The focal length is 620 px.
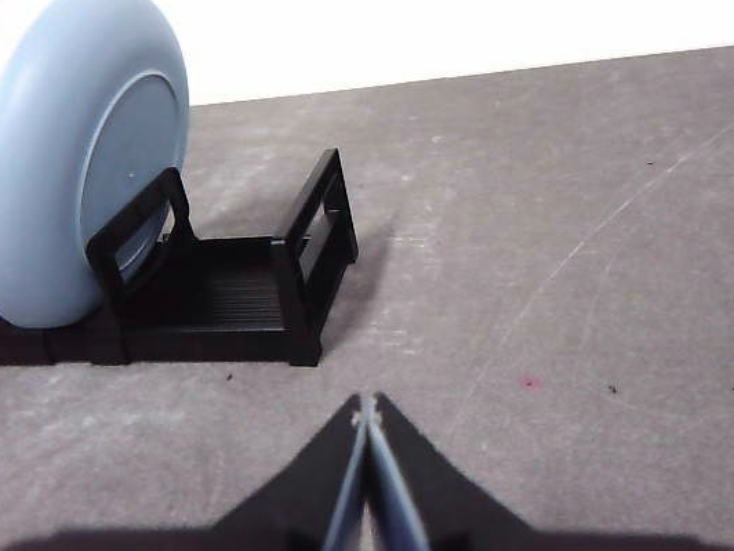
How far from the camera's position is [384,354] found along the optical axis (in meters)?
0.337

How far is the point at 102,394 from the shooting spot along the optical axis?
0.347 meters

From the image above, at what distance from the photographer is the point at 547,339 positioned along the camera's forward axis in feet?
1.066

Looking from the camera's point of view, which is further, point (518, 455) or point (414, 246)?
point (414, 246)

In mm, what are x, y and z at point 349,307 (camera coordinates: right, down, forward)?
(-11, 20, 380)

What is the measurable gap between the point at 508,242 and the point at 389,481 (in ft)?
1.094

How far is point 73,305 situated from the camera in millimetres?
343

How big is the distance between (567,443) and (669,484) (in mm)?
41

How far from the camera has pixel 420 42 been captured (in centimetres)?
74.0

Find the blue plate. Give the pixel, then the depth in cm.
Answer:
[75,160], 29.4 cm

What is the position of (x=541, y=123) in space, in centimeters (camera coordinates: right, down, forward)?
(16.0, -13.9, 57.5)

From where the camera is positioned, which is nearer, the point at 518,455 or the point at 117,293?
the point at 518,455

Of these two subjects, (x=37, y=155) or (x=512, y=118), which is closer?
(x=37, y=155)

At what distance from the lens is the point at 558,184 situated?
18.49 inches

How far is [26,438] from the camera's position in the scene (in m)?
0.324

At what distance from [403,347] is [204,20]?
0.596m

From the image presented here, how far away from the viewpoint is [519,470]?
10.16 inches

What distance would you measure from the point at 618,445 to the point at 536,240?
175 millimetres
